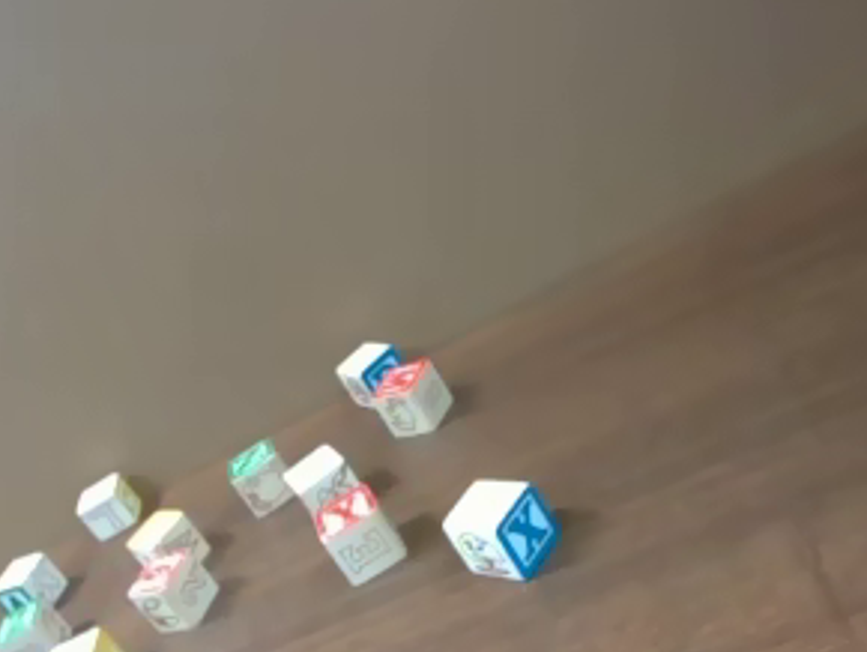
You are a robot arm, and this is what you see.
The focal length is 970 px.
With the gripper opened to 0.02 m, will the blue-faced cube near (503, 527) fit between the fingers? -> No.
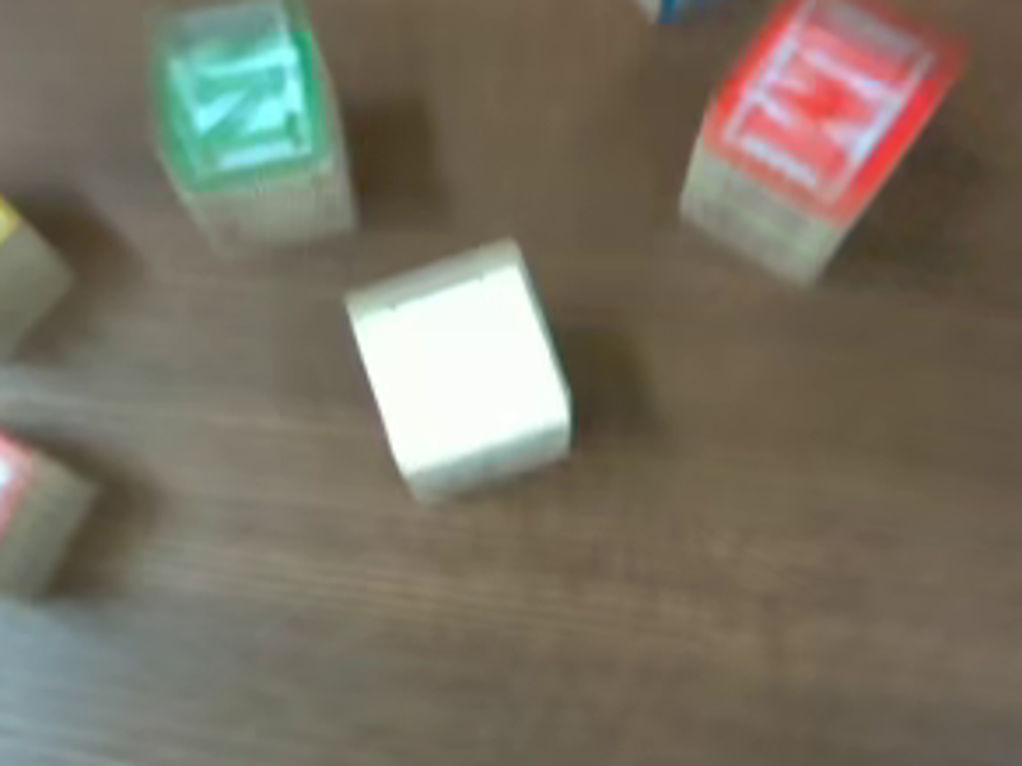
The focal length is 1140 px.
With the gripper opened to 0.013 m, will the red-lettered cube near (820, 117) fit between the fingers? -> No.
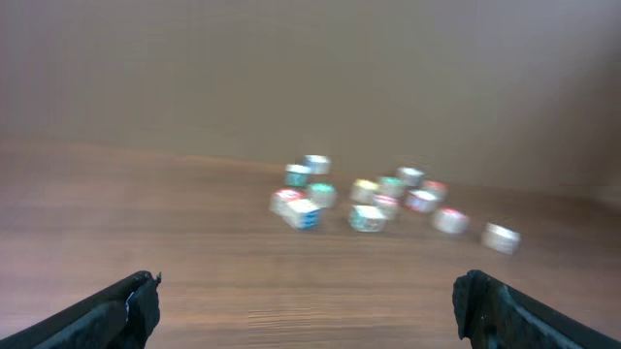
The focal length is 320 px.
With the gripper opened to 0.025 m, will the cubes near (369, 217) fit between the fingers? -> No.
